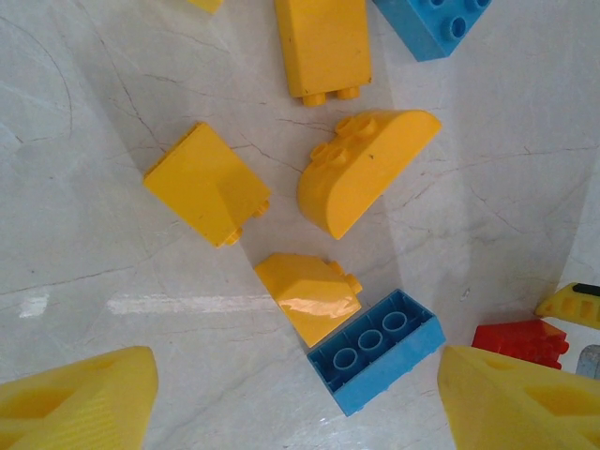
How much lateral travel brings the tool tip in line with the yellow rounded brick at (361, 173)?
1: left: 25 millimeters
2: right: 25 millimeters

2: right: 25 millimeters

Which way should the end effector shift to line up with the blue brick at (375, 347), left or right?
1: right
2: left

1: right

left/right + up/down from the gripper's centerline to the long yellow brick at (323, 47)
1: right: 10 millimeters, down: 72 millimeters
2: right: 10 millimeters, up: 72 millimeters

2: right: 10 millimeters, up: 72 millimeters

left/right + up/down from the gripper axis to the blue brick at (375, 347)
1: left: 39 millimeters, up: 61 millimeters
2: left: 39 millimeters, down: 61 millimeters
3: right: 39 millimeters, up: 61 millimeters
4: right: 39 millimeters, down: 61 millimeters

4: right: 39 millimeters, down: 61 millimeters

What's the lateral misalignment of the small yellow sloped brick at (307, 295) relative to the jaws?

right: 5 millimeters

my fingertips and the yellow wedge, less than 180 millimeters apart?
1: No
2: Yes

2: Yes

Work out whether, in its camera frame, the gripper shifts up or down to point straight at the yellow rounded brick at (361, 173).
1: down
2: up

2: up

